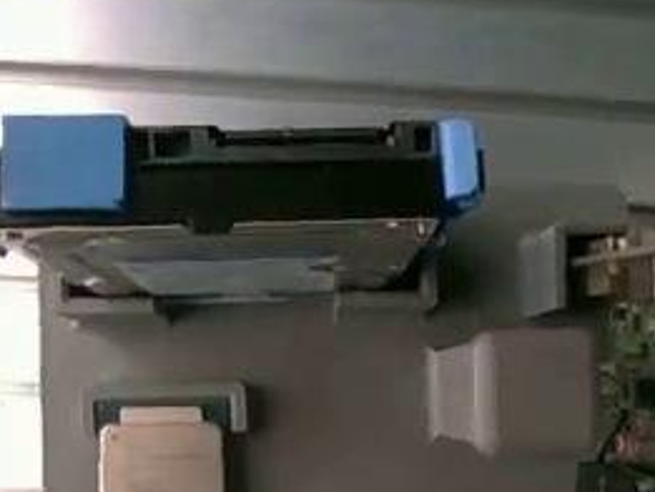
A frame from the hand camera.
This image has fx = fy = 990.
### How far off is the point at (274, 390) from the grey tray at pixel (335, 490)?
About 43 millimetres.

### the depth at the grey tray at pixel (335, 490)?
Maybe 352 millimetres.

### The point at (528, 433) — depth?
Somewhere near 221 millimetres.

